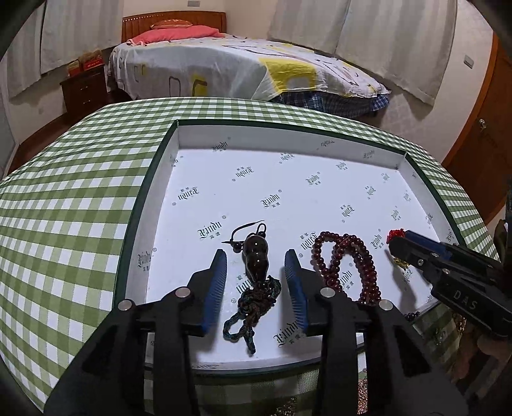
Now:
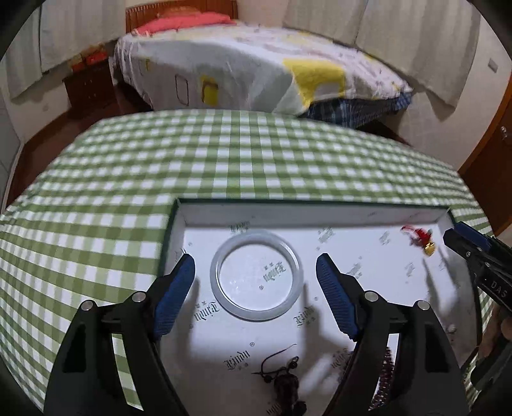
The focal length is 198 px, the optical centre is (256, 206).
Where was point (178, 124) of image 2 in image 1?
[174, 104]
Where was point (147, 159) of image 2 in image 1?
[149, 123]
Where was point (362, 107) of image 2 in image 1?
[336, 104]
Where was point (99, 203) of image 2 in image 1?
[109, 146]
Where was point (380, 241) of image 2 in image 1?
[337, 167]
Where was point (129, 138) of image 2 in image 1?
[134, 113]
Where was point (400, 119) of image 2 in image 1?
[380, 121]
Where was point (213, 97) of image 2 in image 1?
[203, 93]
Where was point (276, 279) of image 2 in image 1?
[246, 176]
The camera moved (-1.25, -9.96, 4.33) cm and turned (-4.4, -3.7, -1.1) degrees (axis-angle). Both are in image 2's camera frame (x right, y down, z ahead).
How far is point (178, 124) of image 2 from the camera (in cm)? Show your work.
Same point in image 1: (174, 104)
Lens distortion: too large to triangulate
Depth ≈ 27.9 cm
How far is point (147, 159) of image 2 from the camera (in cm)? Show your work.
Same point in image 1: (149, 123)
Lens distortion: too large to triangulate
Depth ≈ 22.9 cm
